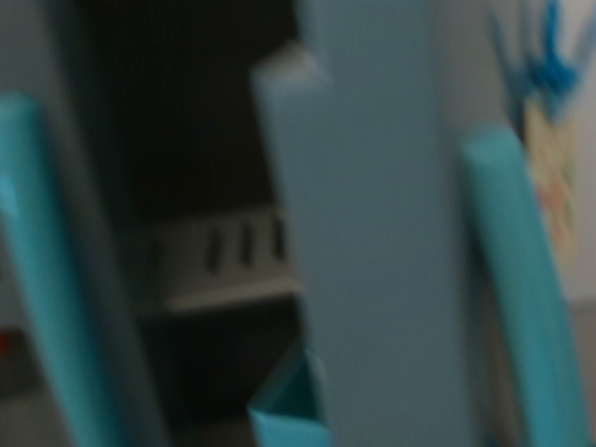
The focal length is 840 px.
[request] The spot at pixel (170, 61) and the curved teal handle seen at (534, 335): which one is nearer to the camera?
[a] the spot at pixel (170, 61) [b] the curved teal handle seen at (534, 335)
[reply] [b] the curved teal handle seen at (534, 335)
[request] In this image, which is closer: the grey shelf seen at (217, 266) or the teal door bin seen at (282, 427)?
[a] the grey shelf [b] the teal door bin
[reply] [b] the teal door bin
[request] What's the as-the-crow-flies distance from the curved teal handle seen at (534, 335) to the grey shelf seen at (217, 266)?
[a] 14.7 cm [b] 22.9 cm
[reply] [b] 22.9 cm
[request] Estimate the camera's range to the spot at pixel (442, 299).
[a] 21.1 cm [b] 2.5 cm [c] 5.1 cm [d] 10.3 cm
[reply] [a] 21.1 cm
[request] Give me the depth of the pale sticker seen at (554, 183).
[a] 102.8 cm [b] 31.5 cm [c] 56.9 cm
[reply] [b] 31.5 cm
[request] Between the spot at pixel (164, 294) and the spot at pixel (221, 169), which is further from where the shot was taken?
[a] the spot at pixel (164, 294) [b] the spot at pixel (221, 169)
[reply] [b] the spot at pixel (221, 169)
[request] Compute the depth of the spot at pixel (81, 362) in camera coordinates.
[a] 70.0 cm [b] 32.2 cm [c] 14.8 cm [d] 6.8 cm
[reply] [b] 32.2 cm
